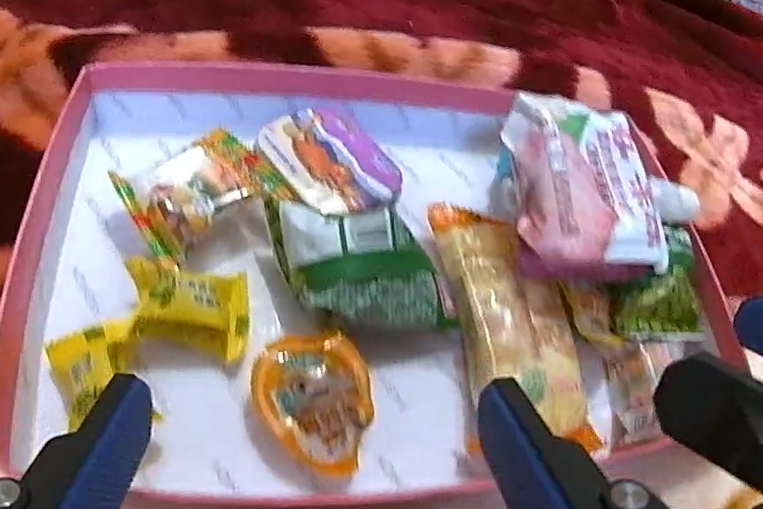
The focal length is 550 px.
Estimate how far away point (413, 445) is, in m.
0.171
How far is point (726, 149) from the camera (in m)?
0.325
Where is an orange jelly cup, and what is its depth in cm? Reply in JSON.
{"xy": [312, 402], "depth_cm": 16.0}
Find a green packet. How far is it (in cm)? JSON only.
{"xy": [365, 273], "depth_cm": 17.2}
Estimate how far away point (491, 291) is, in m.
0.186
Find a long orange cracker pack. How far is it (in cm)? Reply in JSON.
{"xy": [517, 331], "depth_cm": 17.6}
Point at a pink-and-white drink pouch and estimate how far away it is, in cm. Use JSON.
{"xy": [588, 189], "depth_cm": 18.2}
